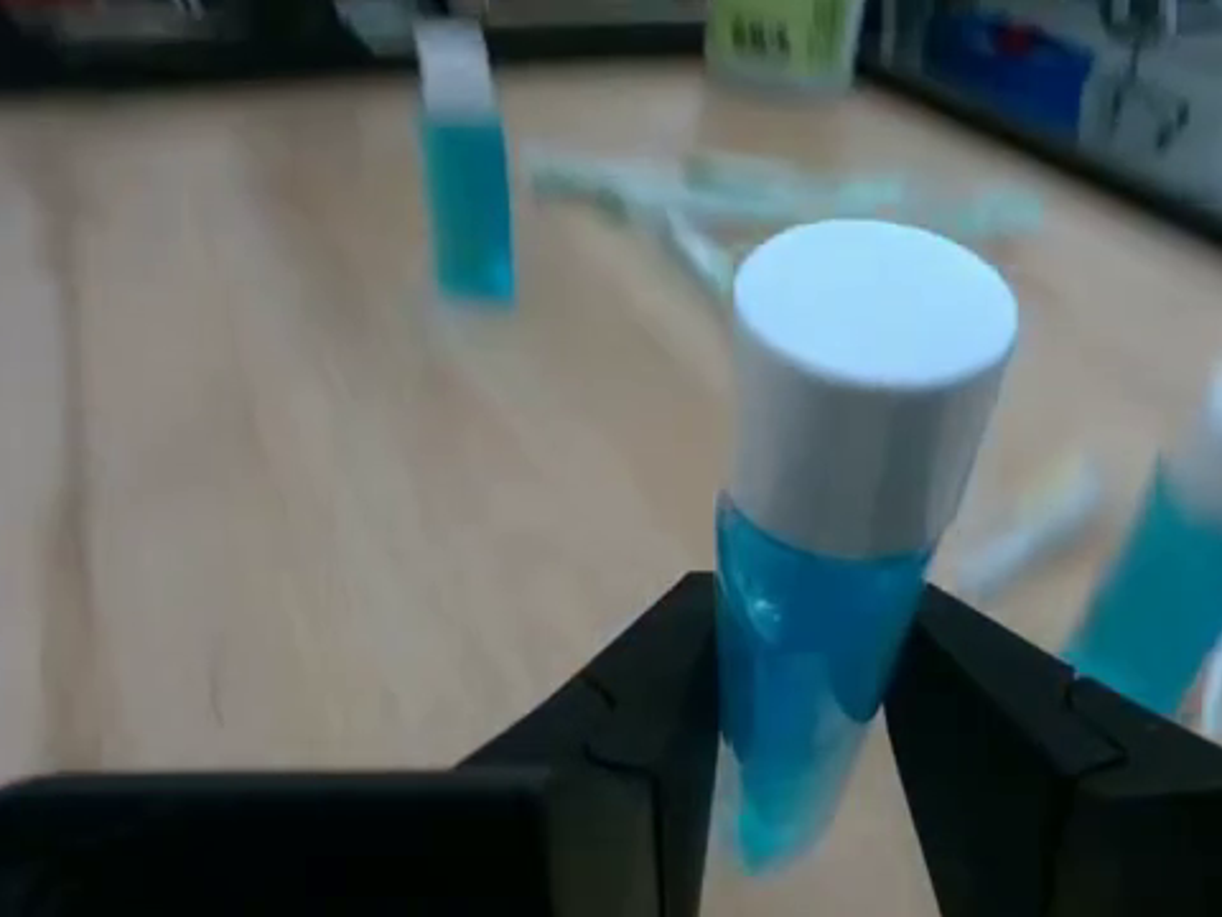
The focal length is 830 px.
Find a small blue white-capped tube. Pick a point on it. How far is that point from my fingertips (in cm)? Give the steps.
Where the fingertips would meet: pixel (795, 604), depth: about 10.9 cm
Small blue white-capped tube: pixel (462, 123), depth: about 28.6 cm
Forward = object depth - fingertip depth = 28.6 - 10.9 = 17.7 cm
Right of the fingertips: about -9.9 cm
Down from the fingertips: about -13.7 cm
Straight-line distance = sqrt(forward^2 + right^2 + down^2) = sqrt(17.7^2 + (-9.9)^2 + (-13.7)^2) = 24.5 cm
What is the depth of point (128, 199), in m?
0.358
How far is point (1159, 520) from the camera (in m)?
0.162
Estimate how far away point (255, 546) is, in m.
0.216
